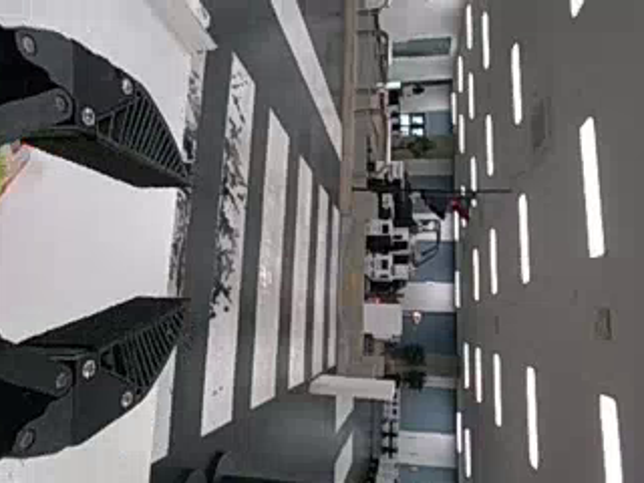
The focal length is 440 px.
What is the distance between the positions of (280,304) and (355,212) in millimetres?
3514

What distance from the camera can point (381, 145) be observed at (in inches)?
418.41

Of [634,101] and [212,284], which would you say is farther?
[634,101]

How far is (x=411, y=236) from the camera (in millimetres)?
10813

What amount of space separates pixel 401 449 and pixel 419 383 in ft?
6.874

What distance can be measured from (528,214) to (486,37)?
16.039ft

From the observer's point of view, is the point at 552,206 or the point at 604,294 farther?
the point at 552,206

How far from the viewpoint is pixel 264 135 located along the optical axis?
3.276 metres

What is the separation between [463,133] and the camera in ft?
40.261

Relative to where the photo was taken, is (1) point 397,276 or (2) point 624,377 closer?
(2) point 624,377

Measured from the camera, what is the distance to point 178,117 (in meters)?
0.666

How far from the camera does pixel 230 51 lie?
105.05 inches

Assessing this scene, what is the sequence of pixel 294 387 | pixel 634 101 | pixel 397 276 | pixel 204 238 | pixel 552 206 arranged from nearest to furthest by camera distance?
pixel 204 238
pixel 634 101
pixel 294 387
pixel 552 206
pixel 397 276

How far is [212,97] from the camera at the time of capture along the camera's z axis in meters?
2.444

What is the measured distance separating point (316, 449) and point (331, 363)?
45.52 inches

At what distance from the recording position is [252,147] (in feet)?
10.026

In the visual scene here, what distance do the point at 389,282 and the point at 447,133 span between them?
21.717 feet

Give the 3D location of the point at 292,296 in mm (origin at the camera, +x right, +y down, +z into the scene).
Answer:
(-269, 514, 4076)

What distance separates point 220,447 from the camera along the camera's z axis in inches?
100.50

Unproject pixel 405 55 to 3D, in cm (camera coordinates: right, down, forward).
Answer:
(267.7, -596.1, 1387.8)

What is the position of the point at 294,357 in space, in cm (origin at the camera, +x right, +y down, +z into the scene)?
(-25.4, 109.2, 413.1)

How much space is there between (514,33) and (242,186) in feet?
20.052

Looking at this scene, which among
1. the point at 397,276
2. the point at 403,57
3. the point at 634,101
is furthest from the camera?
the point at 403,57
